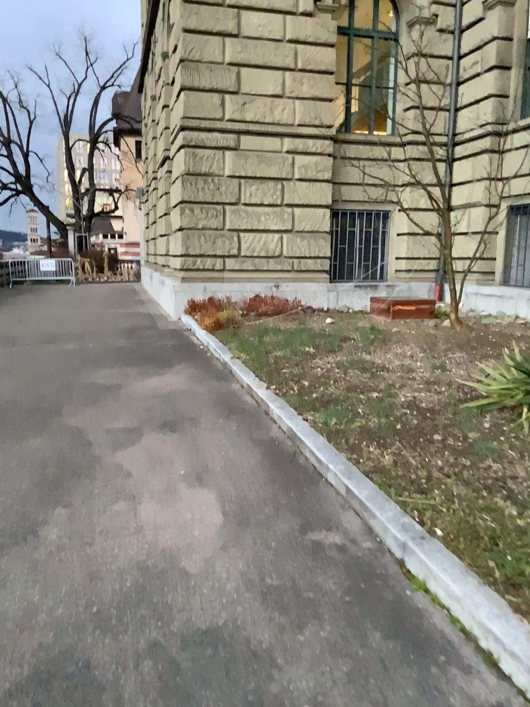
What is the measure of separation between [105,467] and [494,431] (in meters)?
2.70

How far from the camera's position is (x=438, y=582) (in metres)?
2.38

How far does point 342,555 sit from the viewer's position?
275cm

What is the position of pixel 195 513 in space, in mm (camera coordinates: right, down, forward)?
(-369, 912, 3172)

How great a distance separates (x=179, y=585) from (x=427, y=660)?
3.41 ft

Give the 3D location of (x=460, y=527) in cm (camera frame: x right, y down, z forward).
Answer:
(97, 89, 288)

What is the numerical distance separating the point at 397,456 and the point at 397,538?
108cm

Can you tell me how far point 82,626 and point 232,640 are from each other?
575 millimetres

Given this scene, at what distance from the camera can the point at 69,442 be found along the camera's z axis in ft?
13.9

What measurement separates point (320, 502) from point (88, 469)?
153cm

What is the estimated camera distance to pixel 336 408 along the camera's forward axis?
4.71 meters

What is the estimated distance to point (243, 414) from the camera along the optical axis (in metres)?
4.95

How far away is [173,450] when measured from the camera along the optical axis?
162 inches

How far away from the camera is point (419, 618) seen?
7.58ft

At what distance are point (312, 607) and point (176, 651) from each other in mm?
574

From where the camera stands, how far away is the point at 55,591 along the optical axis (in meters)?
2.46

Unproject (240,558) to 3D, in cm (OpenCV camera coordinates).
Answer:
(-11, 99, 272)

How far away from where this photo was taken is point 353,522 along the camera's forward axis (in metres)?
3.08
